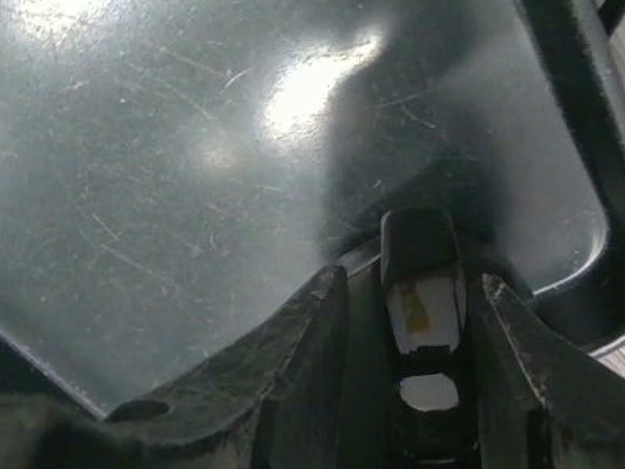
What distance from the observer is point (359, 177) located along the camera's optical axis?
216mm

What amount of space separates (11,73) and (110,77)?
1.05 inches

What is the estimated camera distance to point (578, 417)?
0.07 metres

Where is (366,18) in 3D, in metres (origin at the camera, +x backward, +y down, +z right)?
(-0.184, -0.059, 0.015)

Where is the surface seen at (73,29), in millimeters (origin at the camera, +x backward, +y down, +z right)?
(-193, -56, -64)

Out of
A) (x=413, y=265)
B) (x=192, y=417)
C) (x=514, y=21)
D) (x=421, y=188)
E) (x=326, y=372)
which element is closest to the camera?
(x=192, y=417)

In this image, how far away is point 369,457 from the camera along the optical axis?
133mm

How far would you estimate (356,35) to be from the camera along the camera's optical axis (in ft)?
0.61

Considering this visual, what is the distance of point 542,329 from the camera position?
0.10 m

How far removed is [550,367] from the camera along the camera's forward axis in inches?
3.39

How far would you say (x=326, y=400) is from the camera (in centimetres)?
10.7

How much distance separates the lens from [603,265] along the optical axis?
22.8 centimetres

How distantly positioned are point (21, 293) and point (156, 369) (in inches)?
2.19

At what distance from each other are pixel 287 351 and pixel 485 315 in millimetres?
34

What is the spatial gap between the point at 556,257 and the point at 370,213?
0.07 m

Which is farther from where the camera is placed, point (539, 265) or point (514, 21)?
point (539, 265)

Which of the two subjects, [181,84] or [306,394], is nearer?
[306,394]

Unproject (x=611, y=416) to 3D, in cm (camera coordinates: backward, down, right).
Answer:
(-6.9, 1.9, 3.2)

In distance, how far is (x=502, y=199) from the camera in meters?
0.22

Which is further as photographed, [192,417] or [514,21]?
[514,21]

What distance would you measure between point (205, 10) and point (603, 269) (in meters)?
0.16

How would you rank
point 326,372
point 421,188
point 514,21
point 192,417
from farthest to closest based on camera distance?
1. point 421,188
2. point 514,21
3. point 326,372
4. point 192,417

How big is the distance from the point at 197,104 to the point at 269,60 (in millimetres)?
26
